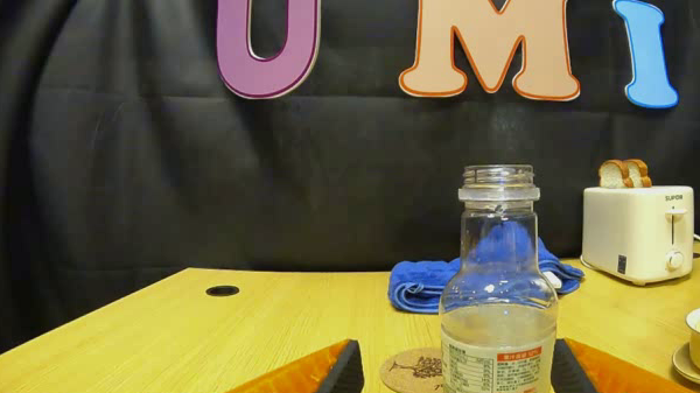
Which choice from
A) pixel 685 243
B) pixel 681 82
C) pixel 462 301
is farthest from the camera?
pixel 681 82

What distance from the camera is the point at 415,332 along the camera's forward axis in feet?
1.284

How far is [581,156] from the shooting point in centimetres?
57.6

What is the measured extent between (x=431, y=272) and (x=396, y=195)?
0.508 feet

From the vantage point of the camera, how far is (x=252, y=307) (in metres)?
0.493

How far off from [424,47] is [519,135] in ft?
0.780

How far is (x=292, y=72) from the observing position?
59.6 cm

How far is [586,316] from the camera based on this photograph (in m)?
0.352

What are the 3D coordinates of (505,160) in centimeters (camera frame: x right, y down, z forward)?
(26.0, -7.0, 58.5)

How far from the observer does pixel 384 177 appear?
606mm

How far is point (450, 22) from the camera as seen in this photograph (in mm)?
548

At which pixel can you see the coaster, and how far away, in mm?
(413,370), 306 mm

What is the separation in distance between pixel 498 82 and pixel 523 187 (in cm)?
46.7

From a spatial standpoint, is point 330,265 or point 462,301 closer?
point 462,301

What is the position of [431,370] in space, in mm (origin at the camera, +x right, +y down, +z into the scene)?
(63, 181, 303)

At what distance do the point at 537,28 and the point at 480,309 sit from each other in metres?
0.607

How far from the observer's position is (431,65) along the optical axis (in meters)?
0.561

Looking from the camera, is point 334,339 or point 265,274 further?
point 265,274

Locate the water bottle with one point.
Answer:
[497, 317]
